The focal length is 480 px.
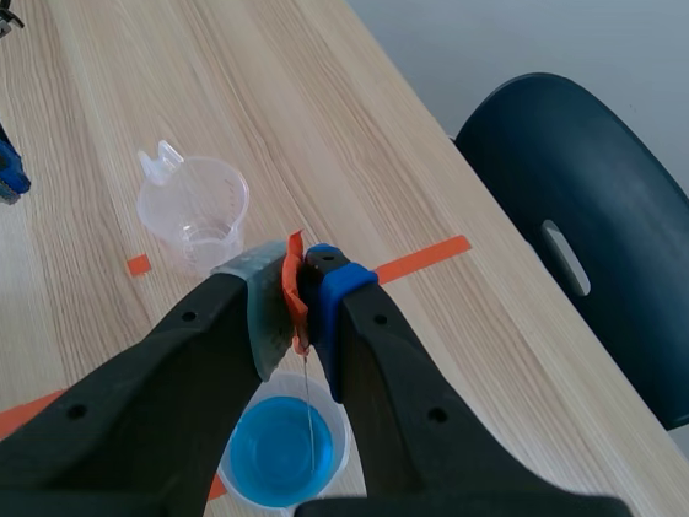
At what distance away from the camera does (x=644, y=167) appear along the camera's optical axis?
1.718 feet

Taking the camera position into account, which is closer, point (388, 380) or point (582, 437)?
point (388, 380)

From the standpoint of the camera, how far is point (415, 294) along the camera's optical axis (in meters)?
0.494

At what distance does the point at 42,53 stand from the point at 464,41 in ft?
2.585

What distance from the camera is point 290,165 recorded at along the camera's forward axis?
1.822 feet

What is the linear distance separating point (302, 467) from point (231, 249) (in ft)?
0.653

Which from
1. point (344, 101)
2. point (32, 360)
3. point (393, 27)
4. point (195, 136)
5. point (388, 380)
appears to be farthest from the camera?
point (393, 27)

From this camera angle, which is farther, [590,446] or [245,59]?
[245,59]

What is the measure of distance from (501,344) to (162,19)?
1.984 feet

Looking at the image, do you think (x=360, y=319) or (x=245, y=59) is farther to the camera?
(x=245, y=59)

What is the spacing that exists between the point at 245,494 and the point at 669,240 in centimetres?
48.2

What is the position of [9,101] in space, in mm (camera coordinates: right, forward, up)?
(-394, 556, 185)

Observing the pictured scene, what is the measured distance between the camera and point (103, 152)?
536mm

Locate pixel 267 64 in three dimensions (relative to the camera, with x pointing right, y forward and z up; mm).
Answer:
(-102, 629, 256)

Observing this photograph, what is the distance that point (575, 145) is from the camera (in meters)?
0.559

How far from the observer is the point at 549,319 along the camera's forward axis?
1.629 ft

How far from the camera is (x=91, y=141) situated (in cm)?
54.1

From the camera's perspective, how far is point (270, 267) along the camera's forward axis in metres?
0.113

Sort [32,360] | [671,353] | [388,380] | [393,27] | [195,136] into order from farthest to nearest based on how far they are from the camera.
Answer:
[393,27] → [195,136] → [671,353] → [32,360] → [388,380]

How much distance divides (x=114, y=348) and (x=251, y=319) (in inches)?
15.22

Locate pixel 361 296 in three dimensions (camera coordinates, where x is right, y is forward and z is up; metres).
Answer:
(0.004, 0.099, -0.008)

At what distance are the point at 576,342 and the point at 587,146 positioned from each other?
22.8 centimetres

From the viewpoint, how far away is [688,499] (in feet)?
1.401
